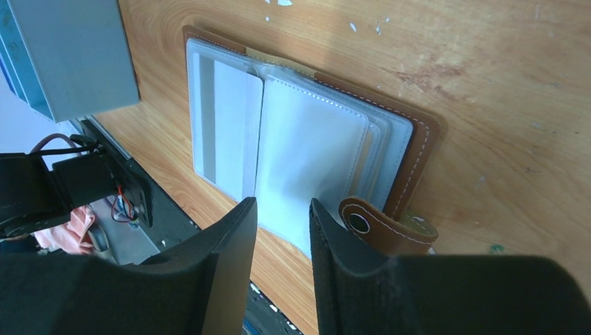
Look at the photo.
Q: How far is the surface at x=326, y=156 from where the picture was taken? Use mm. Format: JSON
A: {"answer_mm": 132}
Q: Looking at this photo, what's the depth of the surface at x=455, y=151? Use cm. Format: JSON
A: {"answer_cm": 10.6}
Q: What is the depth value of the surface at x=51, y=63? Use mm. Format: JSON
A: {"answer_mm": 223}
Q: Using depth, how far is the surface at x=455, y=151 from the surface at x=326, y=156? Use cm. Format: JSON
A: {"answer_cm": 5.0}
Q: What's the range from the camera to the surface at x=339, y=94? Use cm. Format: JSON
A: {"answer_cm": 12.4}
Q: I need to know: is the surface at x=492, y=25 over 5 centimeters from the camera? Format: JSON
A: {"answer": true}
